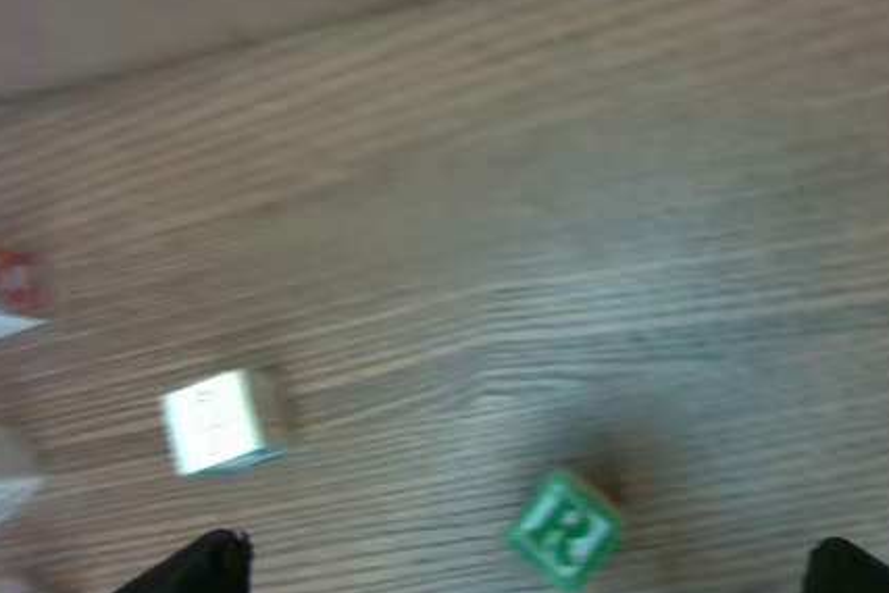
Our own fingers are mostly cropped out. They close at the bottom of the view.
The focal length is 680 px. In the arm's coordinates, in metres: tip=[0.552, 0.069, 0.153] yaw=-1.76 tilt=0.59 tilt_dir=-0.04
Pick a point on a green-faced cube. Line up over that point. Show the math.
Green-faced cube: at (565, 533)
Where the gripper would land: (587, 492)
Gap right in the image ≈ -0.007 m
Gap up in the image ≈ -0.012 m
Image right, in the arm's axes = (cos(yaw), sin(yaw)) = (cos(-1.76), sin(-1.76)) = (-0.188, -0.982)
Image up, in the arm's axes = (-sin(yaw), cos(yaw)) = (0.982, -0.188)
Move = gap right · image right + gap up · image up = -0.007 · (-0.188, -0.982) + (-0.012) · (0.982, -0.188) = (-0.010, 0.009) m
Target = tip + move = (0.552, 0.069) + (-0.010, 0.009) = (0.542, 0.078) m
Distance to move = √((-0.010)² + 0.009²) = 0.013 m
Already lined up (within 0.02 m)? 0.013 < 0.02, so yes
